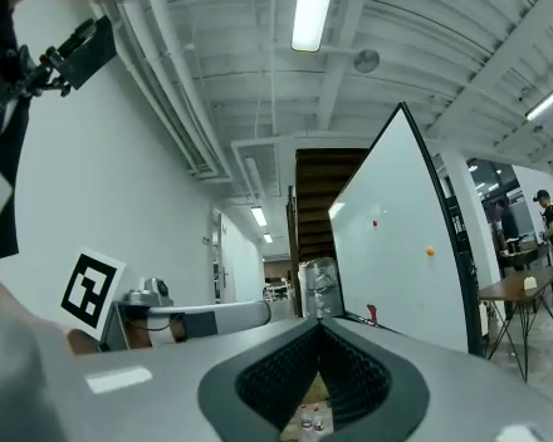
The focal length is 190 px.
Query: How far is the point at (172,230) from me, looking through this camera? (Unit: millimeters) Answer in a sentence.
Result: Along the camera's viewing axis, the point at (172,230) is 1942 millimeters out.
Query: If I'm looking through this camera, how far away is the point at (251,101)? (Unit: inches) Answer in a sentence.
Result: The point at (251,101) sits 69.4 inches from the camera.
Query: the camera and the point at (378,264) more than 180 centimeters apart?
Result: No
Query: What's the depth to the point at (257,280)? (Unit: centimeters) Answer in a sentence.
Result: The z-distance from the camera to the point at (257,280) is 444.0 centimeters.
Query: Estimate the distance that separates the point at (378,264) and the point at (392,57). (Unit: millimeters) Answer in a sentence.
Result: The point at (378,264) and the point at (392,57) sit about 1606 millimeters from each other.
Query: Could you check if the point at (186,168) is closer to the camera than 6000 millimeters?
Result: Yes
